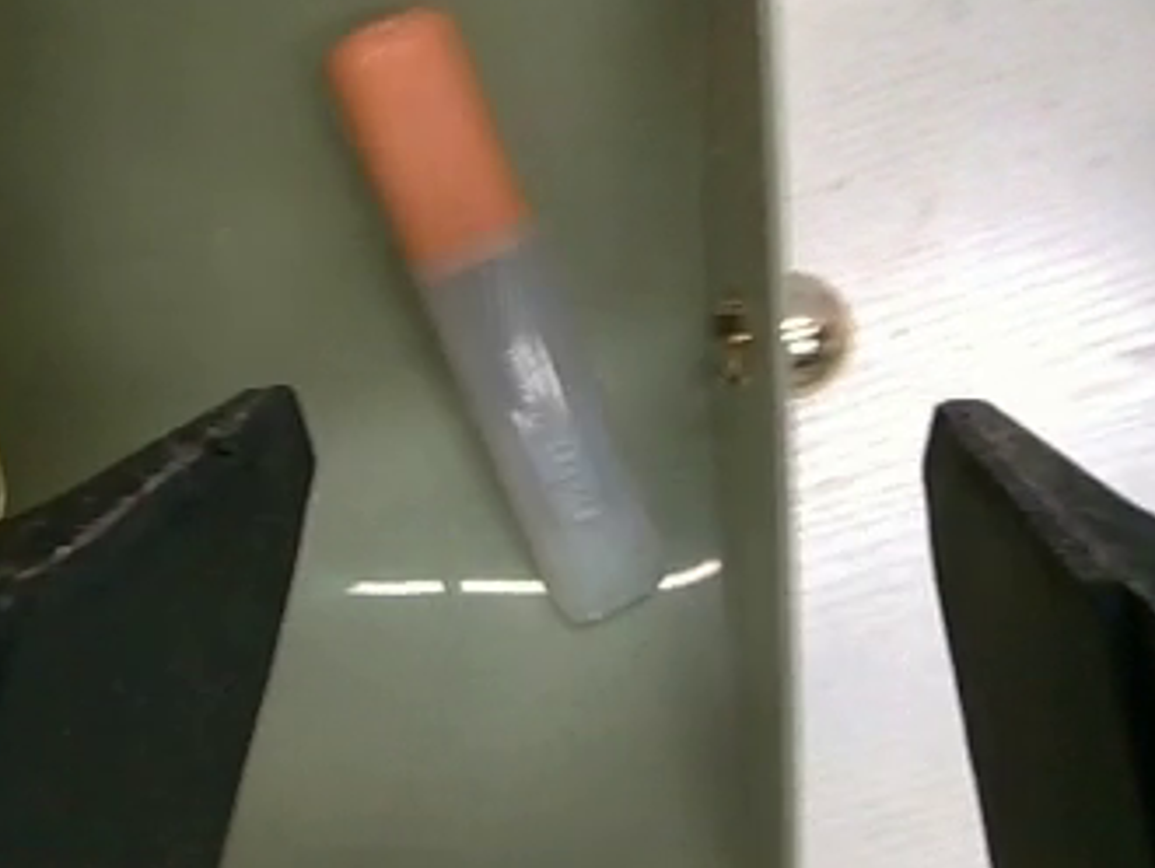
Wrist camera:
A grasp on the orange-capped highlighter @ column 495, row 313 requires a jaw opening of about 1.0 inches.
